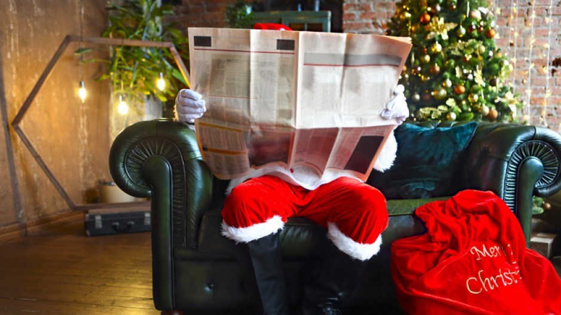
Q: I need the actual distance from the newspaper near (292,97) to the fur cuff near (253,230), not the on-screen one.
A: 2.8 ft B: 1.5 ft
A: B
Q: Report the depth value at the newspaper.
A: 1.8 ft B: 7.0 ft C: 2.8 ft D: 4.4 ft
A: B
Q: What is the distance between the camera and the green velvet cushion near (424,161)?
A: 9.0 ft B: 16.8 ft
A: A
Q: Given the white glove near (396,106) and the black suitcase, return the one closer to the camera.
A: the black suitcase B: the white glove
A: B
